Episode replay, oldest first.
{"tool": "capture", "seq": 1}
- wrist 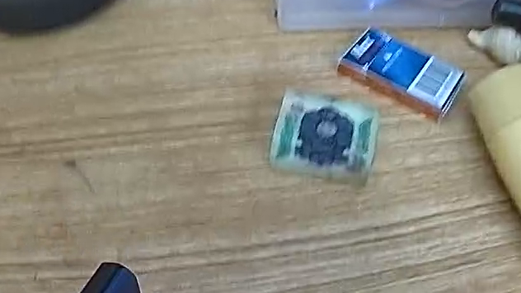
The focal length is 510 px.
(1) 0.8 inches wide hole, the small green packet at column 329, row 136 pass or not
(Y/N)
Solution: N
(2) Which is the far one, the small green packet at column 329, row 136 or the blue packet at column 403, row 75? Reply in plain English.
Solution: Out of the small green packet at column 329, row 136 and the blue packet at column 403, row 75, the one further from the camera is the blue packet.
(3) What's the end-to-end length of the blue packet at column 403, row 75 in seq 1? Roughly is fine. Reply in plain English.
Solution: The span of the blue packet at column 403, row 75 in seq 1 along its longest direction is 2 inches.
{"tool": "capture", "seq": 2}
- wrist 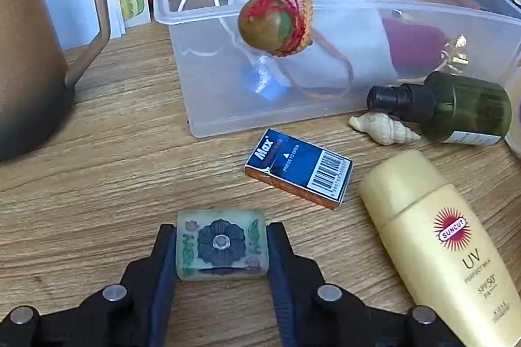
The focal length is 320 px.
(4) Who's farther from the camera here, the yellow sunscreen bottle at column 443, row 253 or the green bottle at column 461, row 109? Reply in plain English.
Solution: For the yellow sunscreen bottle at column 443, row 253 versus the green bottle at column 461, row 109, the deeper object is the green bottle.
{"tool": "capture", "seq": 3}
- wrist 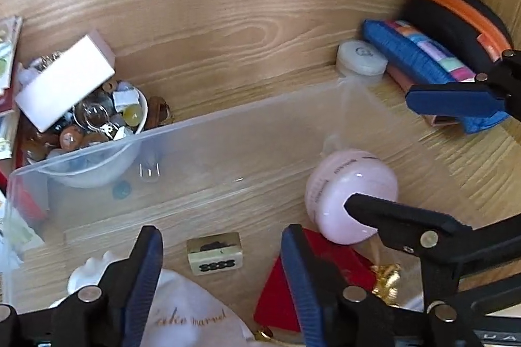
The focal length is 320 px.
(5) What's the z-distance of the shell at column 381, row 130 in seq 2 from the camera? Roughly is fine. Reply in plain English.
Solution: Along the camera's viewing axis, the shell at column 381, row 130 in seq 2 is 6 inches out.
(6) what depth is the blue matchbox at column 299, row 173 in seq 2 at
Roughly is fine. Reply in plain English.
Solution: From the look of it, the blue matchbox at column 299, row 173 in seq 2 is 6 inches from the camera.
